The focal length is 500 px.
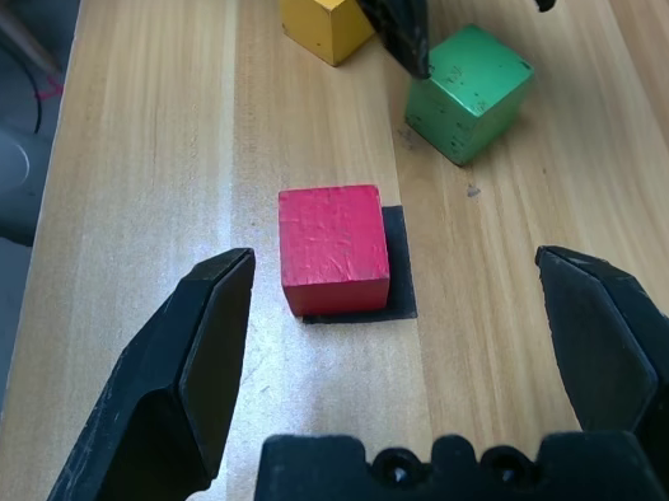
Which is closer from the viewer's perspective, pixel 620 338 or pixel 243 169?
pixel 620 338

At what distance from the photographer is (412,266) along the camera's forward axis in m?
0.220

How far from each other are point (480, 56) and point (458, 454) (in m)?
0.198

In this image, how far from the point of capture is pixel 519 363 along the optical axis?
0.201m

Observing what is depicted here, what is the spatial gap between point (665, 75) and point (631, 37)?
3.0 cm

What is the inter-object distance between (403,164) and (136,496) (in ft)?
0.640

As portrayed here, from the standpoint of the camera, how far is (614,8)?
0.923 ft

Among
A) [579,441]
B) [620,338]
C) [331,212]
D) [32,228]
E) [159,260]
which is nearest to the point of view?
[579,441]

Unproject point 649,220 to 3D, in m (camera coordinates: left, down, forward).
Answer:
(-0.145, -0.014, 0.226)

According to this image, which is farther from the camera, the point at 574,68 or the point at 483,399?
the point at 574,68

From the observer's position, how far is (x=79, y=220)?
232 mm

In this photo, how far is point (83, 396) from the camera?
200 mm

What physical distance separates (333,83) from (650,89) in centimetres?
16.7

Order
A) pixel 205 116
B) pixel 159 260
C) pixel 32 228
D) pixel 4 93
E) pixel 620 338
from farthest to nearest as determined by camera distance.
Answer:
1. pixel 4 93
2. pixel 32 228
3. pixel 205 116
4. pixel 159 260
5. pixel 620 338

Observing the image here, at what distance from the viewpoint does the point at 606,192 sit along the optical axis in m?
0.232

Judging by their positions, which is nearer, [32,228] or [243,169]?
[243,169]

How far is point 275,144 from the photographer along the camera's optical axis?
247 mm

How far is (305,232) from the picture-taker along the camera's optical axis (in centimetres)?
18.5

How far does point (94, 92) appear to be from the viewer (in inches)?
10.30

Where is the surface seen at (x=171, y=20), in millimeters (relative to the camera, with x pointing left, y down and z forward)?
(92, -129, 281)

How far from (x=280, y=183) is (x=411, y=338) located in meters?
0.094

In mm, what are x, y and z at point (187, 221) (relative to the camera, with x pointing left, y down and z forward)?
(67, -13, 231)

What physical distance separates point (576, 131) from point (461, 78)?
0.252 feet
